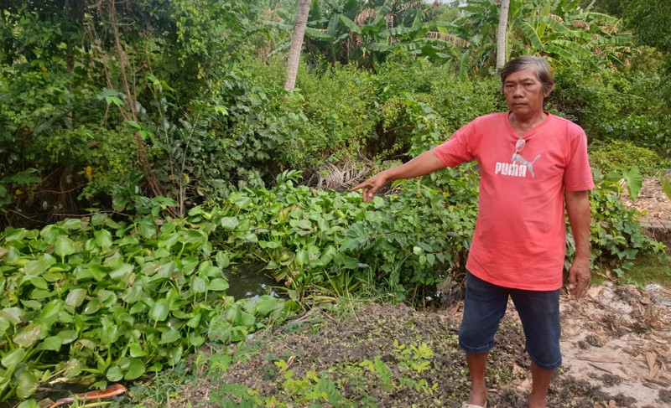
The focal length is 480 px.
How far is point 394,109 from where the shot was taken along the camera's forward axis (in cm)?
680

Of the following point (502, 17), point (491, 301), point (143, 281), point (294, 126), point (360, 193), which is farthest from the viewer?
point (502, 17)

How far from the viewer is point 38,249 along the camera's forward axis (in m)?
3.60

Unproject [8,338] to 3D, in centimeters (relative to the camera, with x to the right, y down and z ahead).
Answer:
(-189, 78, 276)

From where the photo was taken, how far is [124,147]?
399 centimetres

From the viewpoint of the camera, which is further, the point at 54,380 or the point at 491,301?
the point at 54,380

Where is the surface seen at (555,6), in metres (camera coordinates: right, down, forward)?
(5.43, -4.89, 11.78)

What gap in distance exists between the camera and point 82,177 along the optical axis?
4.37 metres

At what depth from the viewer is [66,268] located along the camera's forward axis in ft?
10.9

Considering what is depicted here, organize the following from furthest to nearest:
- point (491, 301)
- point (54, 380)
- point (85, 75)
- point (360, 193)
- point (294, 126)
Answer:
1. point (294, 126)
2. point (360, 193)
3. point (85, 75)
4. point (54, 380)
5. point (491, 301)

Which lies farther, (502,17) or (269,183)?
(502,17)

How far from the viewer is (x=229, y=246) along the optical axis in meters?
4.47

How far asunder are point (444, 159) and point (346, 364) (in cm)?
120

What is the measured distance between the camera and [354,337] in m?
2.83

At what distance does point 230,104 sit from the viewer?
5.24m

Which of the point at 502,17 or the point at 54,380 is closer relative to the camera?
the point at 54,380

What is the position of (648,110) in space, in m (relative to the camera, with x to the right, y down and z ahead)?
(5.45, -1.63, 8.30)

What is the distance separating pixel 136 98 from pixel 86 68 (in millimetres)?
444

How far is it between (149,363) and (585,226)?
100 inches

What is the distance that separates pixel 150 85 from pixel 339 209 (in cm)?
204

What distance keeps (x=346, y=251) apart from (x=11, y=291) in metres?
2.29

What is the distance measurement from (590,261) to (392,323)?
72.8 inches

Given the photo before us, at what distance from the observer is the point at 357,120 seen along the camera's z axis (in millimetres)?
6695
